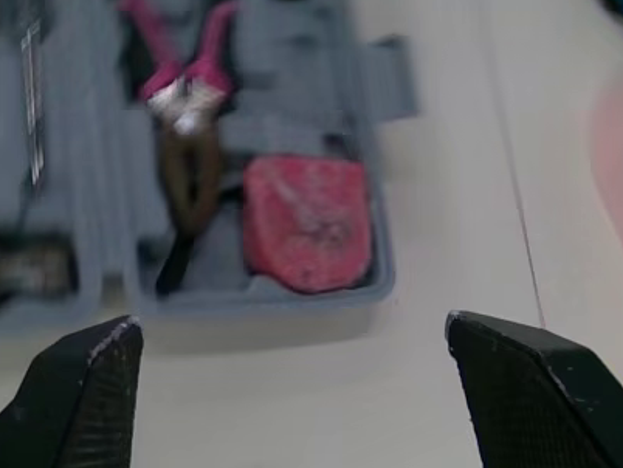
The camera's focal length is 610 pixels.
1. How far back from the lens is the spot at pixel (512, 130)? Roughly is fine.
The spot at pixel (512, 130) sits about 14 inches away.
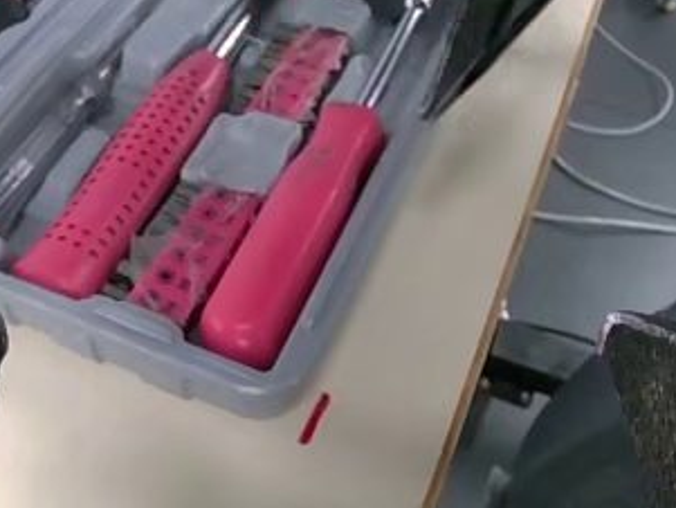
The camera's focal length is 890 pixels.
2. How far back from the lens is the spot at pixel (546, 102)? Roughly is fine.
The spot at pixel (546, 102) sits about 12 inches away.
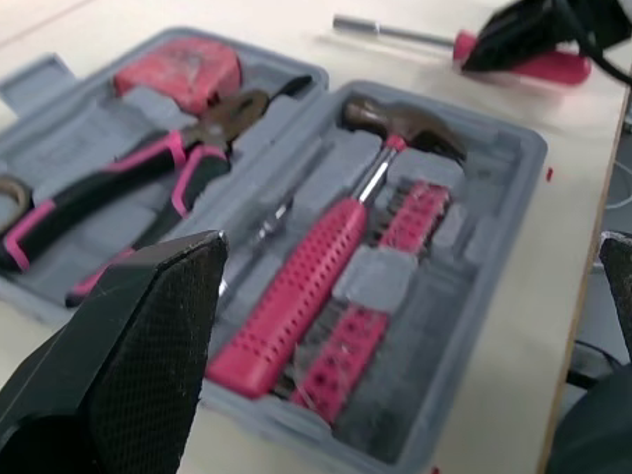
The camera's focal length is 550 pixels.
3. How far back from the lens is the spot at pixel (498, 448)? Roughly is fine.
The spot at pixel (498, 448) sits about 8 inches away.
